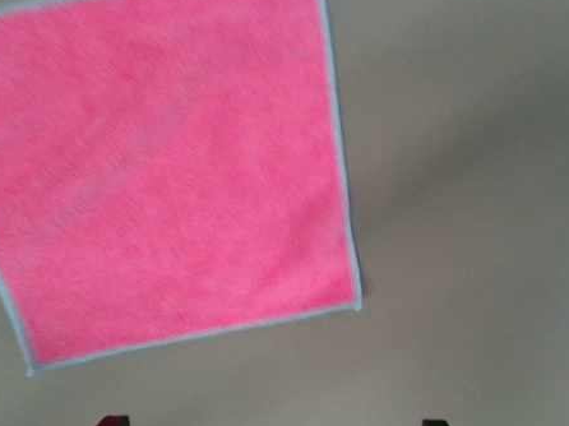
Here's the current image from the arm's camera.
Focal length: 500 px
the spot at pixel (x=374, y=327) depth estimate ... 0.366 metres
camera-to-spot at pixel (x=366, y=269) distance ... 0.353 metres
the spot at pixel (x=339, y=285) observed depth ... 0.354 metres
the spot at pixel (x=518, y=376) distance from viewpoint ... 0.388 metres
